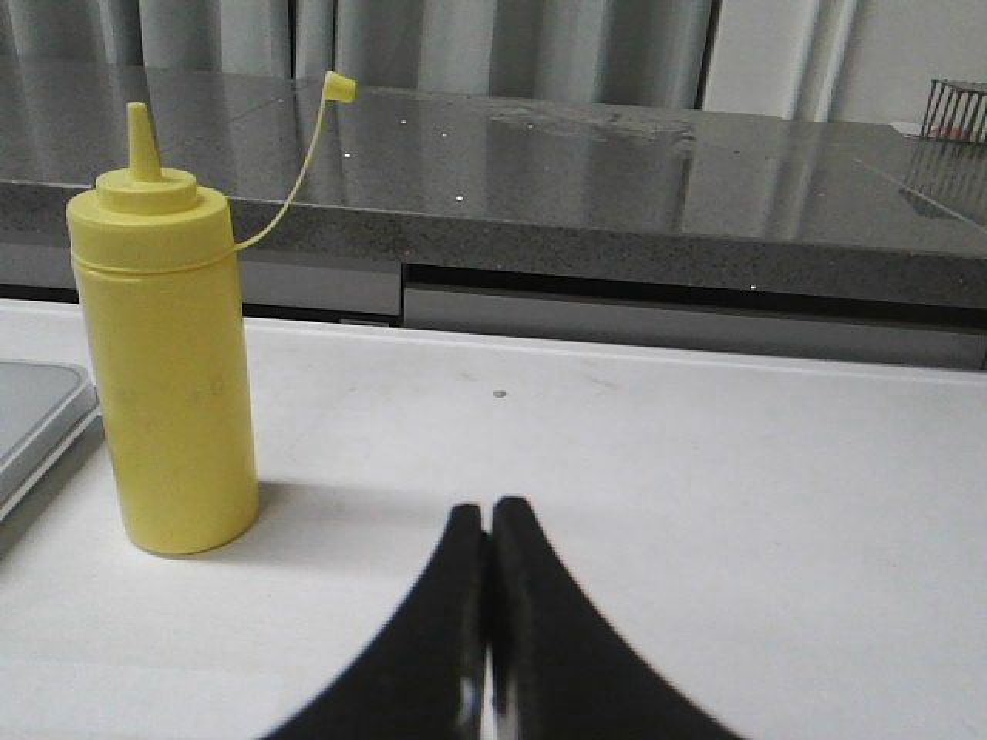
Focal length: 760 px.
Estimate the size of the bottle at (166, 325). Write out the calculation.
True size ≈ 19.7 cm
Endpoints: (128, 105), (205, 549)
Size in the image = √((205 - 128)² + (549 - 105)²) = 451 px
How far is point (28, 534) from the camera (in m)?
0.366
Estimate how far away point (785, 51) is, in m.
1.065
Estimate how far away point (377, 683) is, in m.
0.069
